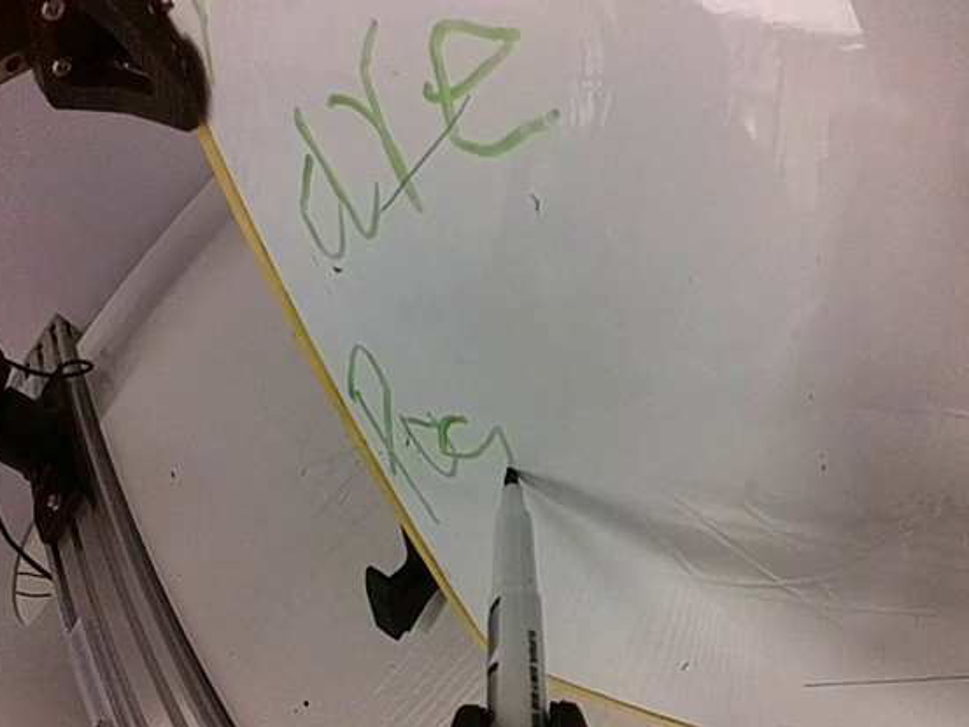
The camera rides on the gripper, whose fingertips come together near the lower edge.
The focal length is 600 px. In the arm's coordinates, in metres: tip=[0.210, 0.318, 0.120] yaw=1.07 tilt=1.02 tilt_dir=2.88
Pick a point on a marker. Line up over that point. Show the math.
Marker: at (514, 633)
Spot straight below the gripper: (534, 725)
Offset right in the picture ≈ -0.002 m
Offset up in the picture ≈ 0.017 m
Picture right, in the arm's axes = (cos(yaw), sin(yaw)) = (cos(1.07), sin(1.07)) = (0.480, 0.877)
Picture up, in the arm's axes = (-sin(yaw), cos(yaw)) = (-0.877, 0.480)
Move = offset right · picture right + offset up · picture up = -0.002 · (0.480, 0.877) + 0.017 · (-0.877, 0.480) = (-0.016, 0.006) m
New position = tip + move = (0.210, 0.318) + (-0.016, 0.006) = (0.194, 0.324) m
Distance to move = √((-0.016)² + 0.006²) = 0.017 m
Already lined up (within 0.02 m)? 0.017 < 0.02, so yes
